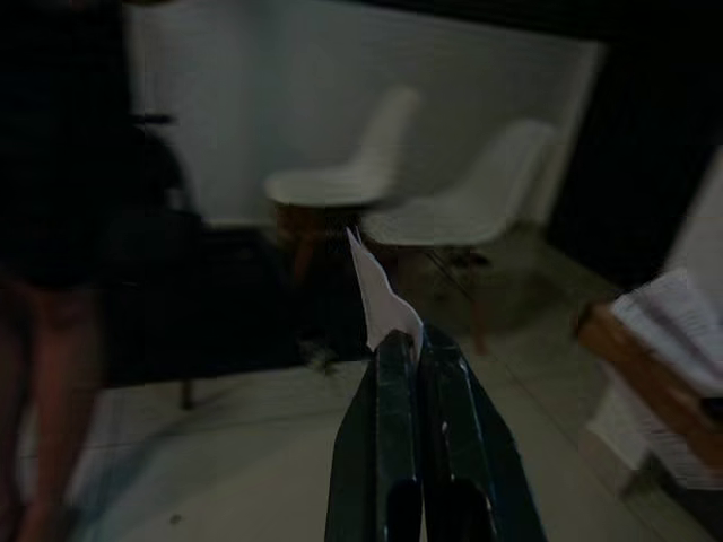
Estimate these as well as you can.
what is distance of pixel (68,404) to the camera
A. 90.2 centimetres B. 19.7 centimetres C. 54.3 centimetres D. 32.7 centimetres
A. 90.2 centimetres
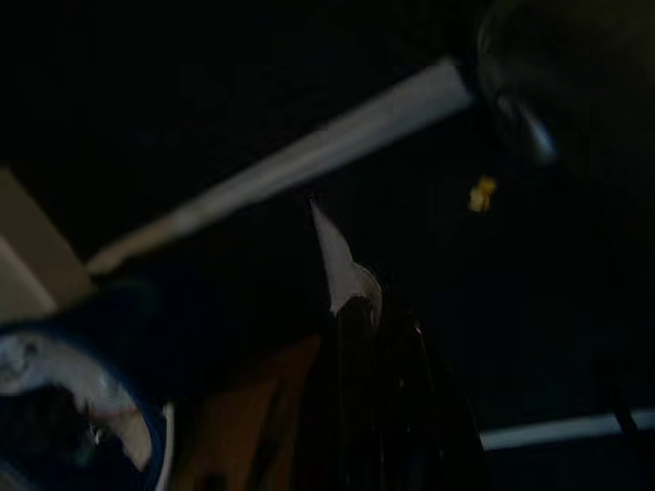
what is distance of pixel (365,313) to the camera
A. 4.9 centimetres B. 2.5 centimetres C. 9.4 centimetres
C. 9.4 centimetres
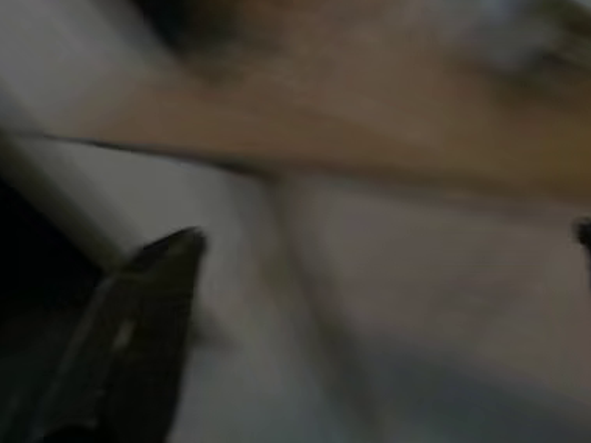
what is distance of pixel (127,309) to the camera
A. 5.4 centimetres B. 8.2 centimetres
B. 8.2 centimetres
